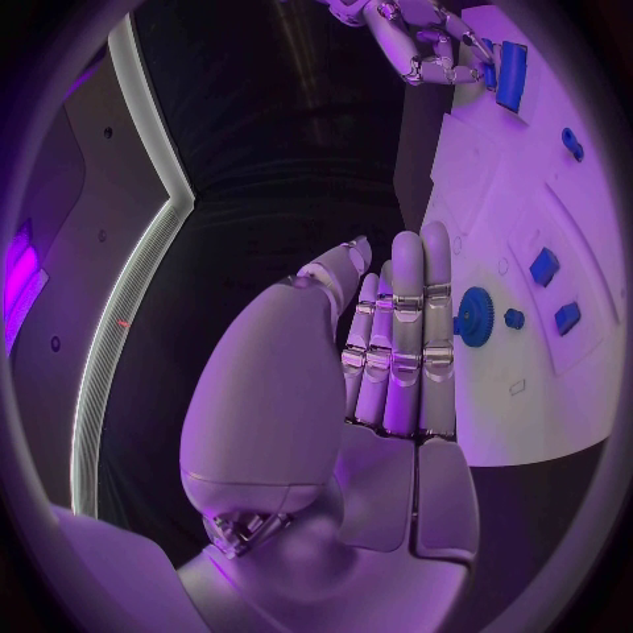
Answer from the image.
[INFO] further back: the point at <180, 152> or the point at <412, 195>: The point at <180, 152>
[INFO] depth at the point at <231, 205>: 113.1 centimeters
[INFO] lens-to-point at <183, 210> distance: 119.9 centimeters
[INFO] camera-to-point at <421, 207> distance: 35.2 centimeters
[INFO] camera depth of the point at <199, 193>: 130.2 centimeters
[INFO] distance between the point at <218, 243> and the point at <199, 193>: 77.6 centimeters
